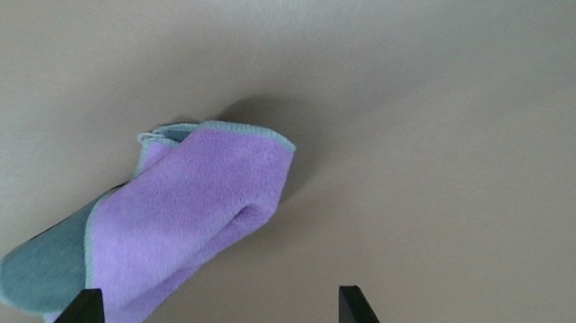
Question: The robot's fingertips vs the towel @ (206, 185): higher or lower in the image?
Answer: Lower

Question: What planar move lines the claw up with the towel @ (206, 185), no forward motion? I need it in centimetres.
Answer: Left 1.5 cm, then up 2.5 cm

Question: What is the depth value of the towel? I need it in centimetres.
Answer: Approximately 24.8 cm

